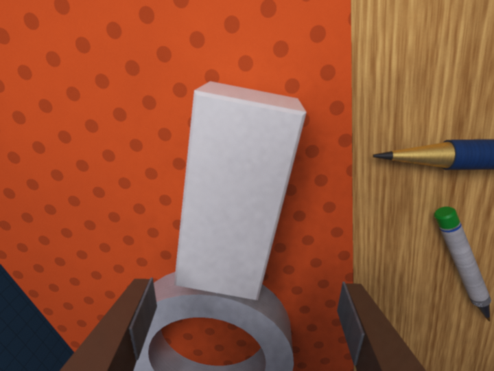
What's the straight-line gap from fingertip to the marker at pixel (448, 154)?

Looks like 11.3 centimeters.

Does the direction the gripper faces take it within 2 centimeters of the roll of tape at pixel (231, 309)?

No

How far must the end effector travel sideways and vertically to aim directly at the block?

Shift it 0.5 centimeters to the left and 4.1 centimeters up.

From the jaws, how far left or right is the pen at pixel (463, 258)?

Should be 11.9 centimeters to the right.

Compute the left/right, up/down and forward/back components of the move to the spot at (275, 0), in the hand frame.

Approximately 1.1 centimeters to the right, 11.2 centimeters up and 6.0 centimeters forward.

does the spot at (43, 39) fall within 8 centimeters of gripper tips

No

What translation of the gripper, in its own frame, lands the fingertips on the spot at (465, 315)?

Head 14.1 centimeters to the right, 6.5 centimeters down and 4.9 centimeters forward.

